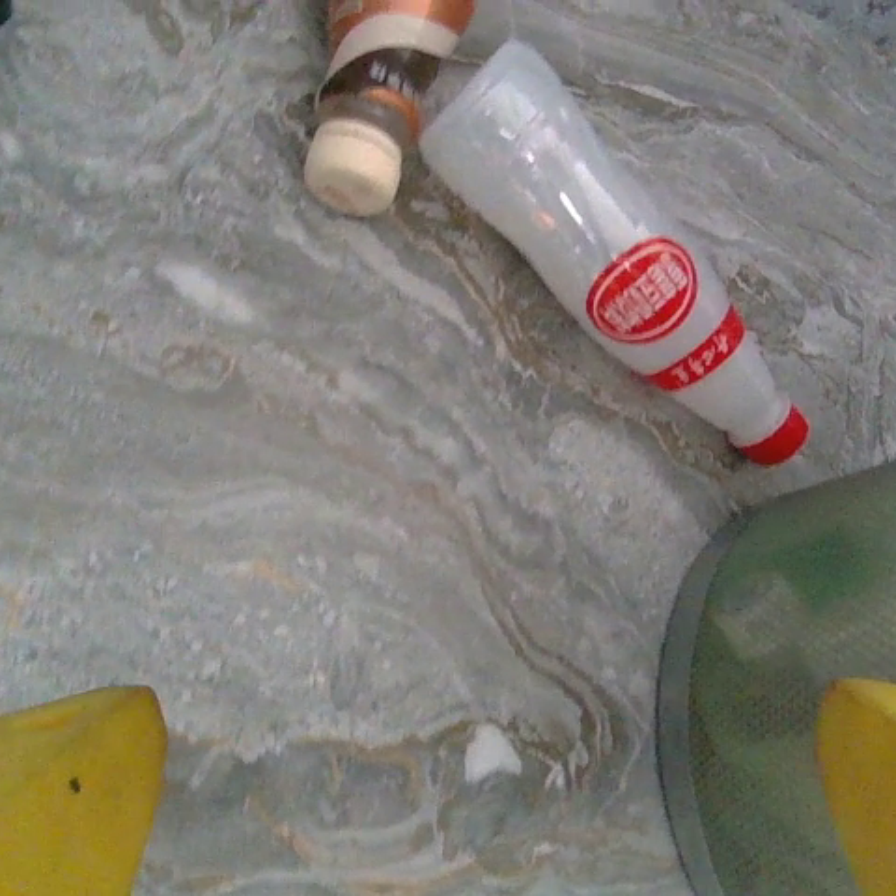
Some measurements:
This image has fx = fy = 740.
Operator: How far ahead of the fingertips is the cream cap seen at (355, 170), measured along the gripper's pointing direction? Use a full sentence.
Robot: Along where the gripper points, the separation between its tips and the cream cap seen at (355, 170) is 19.3 cm.
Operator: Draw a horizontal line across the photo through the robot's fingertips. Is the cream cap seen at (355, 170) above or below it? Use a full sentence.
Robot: In the photo, the cream cap seen at (355, 170) is above the robot's fingertips.
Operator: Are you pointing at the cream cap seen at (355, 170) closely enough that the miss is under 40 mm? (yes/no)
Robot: No.
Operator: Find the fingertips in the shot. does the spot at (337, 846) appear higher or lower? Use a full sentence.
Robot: The spot at (337, 846) is lower in the shot.
